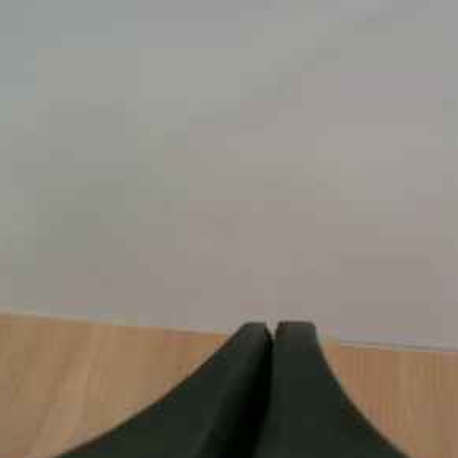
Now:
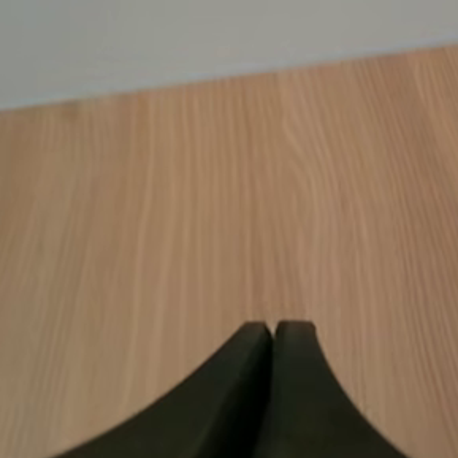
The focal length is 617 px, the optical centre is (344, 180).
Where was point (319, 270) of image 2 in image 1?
out of view
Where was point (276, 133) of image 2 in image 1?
[390, 409]
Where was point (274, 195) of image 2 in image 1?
out of view
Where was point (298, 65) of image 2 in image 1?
[417, 343]
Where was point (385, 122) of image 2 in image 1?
out of view
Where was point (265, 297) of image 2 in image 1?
out of view
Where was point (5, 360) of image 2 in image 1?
out of view
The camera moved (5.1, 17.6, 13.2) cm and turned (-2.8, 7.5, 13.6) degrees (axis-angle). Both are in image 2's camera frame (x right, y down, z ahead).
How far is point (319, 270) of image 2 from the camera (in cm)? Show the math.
Same point in image 1: out of view, so can't triangulate
Depth: about 29.0 cm
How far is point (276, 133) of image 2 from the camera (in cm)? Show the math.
Same point in image 1: (390, 409)
Lens distortion: small
With the camera's turn undone = (390, 409) rotated by (2.8, -7.5, -13.6) degrees = (358, 367)
Shift in y = 367 - 133 = 234 px
Pixels from centre = 367 - 180 = 187 px
Depth = (focal length * move down - pixels from centre * move ahead) / shift = (617 * 17.6 - 187 * 13.2) / 234 = (10859.2 - 2468.4) / 234 = 8390.8 / 234 = 35.9 cm
